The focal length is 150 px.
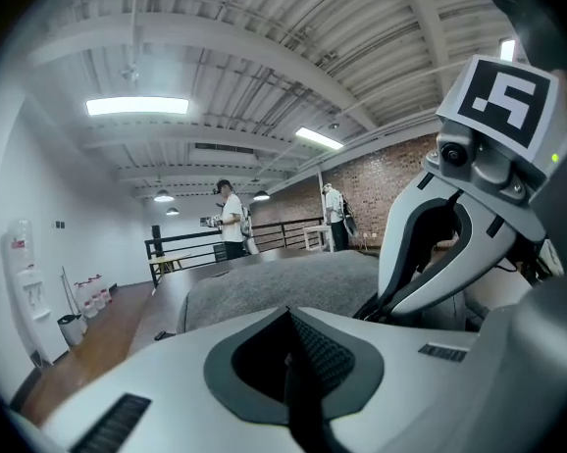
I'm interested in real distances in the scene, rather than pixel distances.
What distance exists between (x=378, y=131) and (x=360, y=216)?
2.18 meters

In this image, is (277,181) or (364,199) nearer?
(364,199)

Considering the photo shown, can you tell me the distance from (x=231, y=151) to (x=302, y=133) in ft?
5.86

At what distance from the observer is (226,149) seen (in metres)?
3.15

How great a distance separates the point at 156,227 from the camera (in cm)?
288.9

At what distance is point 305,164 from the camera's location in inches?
175.17

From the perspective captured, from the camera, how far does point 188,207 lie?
5.10 meters

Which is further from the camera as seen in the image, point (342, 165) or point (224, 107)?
point (342, 165)

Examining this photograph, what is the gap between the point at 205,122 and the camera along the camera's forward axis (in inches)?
94.14

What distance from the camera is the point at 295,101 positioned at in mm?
2219

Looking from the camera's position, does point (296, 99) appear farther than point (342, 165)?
No

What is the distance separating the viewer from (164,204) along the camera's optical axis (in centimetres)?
462.8

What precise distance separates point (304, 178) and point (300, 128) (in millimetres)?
2979

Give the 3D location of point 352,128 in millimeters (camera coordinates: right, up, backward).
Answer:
(1746, 2514, -3163)

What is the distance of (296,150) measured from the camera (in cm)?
383.2

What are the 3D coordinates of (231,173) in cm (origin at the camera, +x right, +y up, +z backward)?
(-177.2, 181.0, -469.8)

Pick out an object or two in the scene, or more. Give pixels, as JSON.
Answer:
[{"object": "thin dark strip", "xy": [308, 414]}]

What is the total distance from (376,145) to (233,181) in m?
4.92
